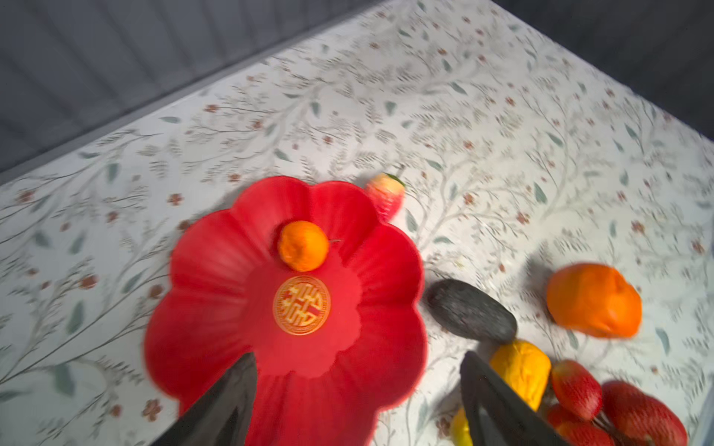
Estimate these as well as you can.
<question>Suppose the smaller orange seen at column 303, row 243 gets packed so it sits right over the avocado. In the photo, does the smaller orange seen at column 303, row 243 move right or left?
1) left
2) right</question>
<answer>2)</answer>
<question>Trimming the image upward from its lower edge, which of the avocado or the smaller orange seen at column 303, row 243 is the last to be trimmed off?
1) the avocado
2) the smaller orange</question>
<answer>2)</answer>
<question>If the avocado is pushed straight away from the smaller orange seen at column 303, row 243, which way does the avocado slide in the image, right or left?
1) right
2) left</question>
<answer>1)</answer>
